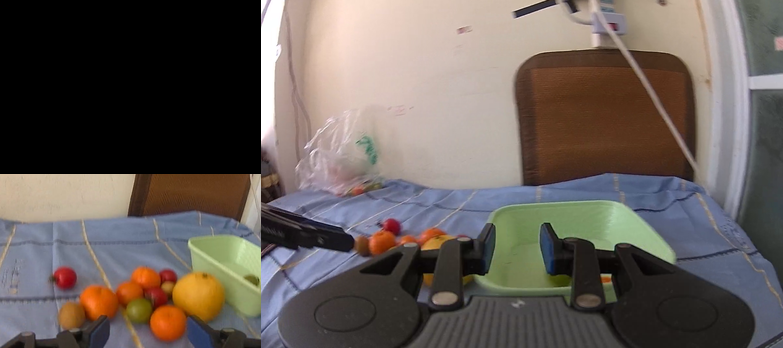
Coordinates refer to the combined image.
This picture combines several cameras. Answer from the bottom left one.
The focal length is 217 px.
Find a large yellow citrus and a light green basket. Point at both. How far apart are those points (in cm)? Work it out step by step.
Large yellow citrus: pixel (198, 296), depth: about 23.2 cm
Light green basket: pixel (221, 255), depth: about 40.4 cm
Gap in the image plane: about 10.1 cm
Depth gap = 40.4 - 23.2 = 17.2 cm
Distance = sqrt(gap in the image plane^2 + depth gap^2) = sqrt(10.1^2 + 17.2^2) = 19.9 cm
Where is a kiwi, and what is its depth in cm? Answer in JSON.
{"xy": [71, 315], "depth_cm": 19.2}
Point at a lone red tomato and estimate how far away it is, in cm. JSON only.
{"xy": [65, 276], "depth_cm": 24.5}
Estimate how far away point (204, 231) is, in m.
0.525
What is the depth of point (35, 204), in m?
0.404
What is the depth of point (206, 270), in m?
0.312
